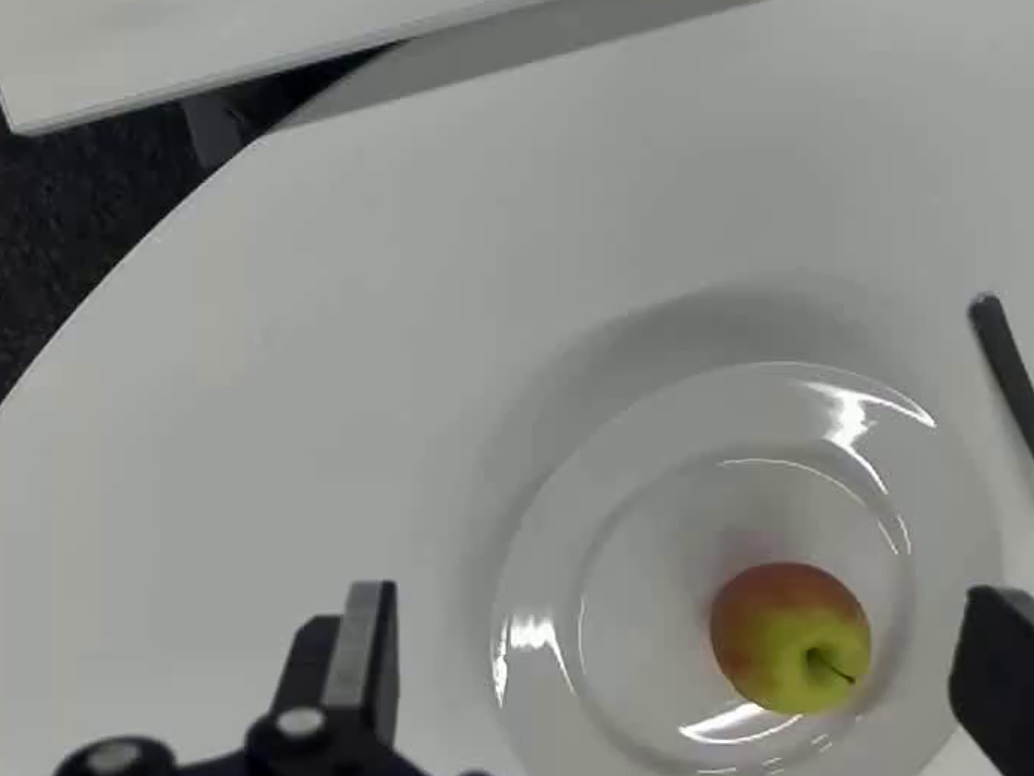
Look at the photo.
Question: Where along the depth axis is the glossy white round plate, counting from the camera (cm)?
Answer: 45.8cm

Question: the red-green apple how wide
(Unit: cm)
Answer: 6.8cm

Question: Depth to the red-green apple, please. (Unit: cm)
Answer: 43.5cm

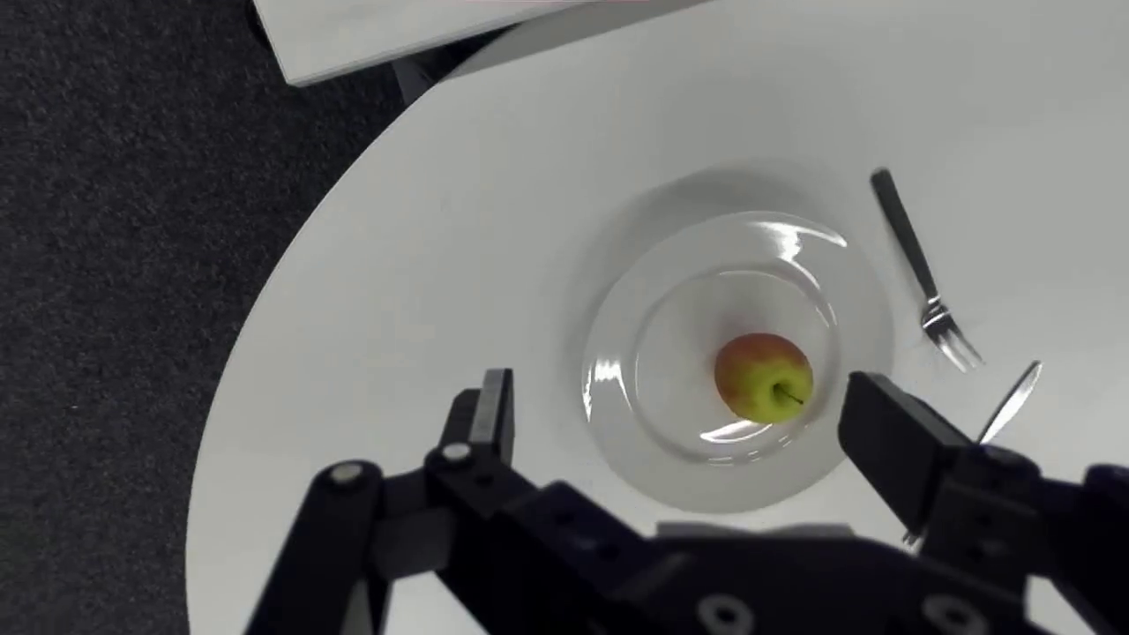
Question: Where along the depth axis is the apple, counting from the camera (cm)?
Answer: 42.2cm

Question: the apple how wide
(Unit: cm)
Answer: 6.7cm

